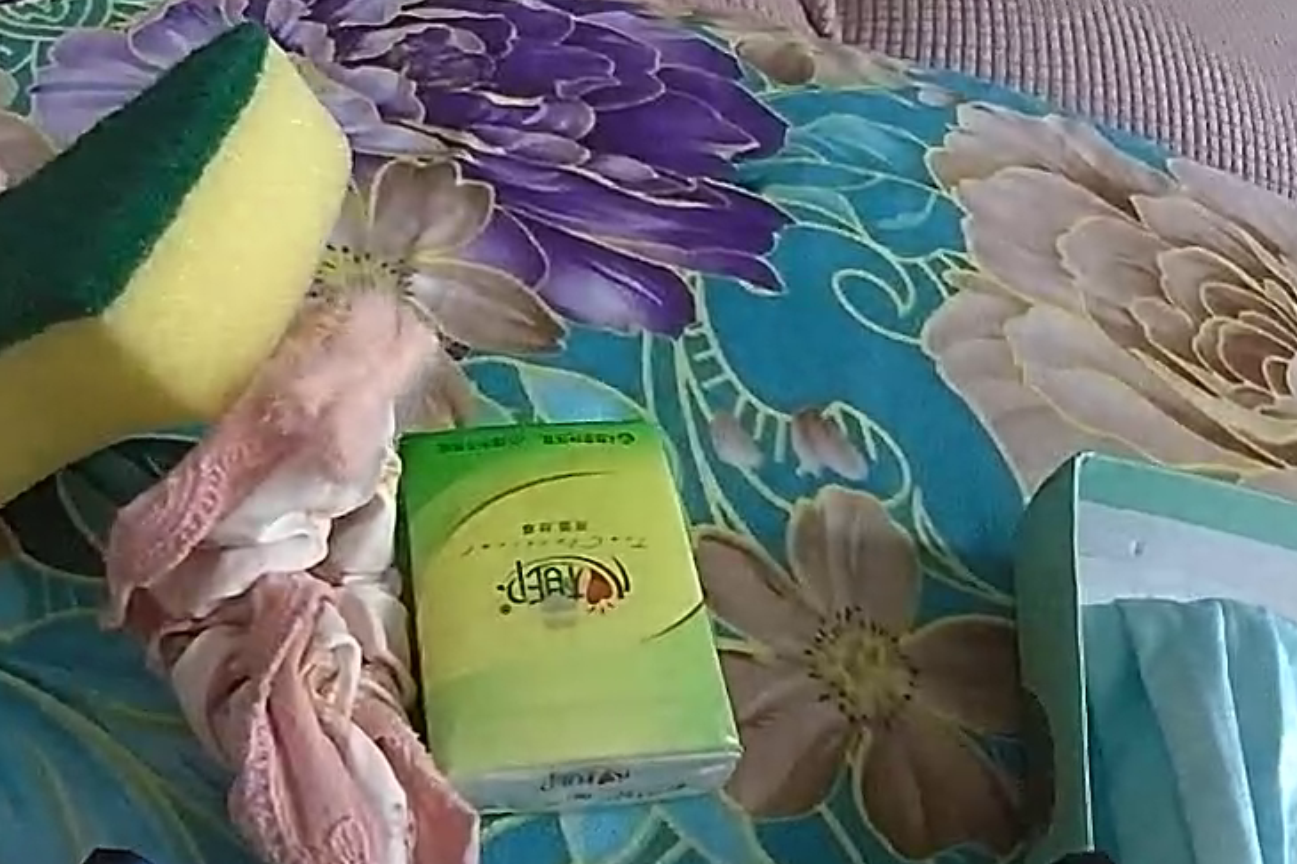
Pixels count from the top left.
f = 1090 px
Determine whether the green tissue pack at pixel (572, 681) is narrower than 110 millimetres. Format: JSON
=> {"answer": true}
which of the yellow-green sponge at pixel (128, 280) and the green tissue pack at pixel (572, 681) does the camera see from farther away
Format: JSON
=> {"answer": "green tissue pack"}
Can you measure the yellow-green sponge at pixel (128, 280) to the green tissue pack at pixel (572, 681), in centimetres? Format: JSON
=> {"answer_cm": 8.5}
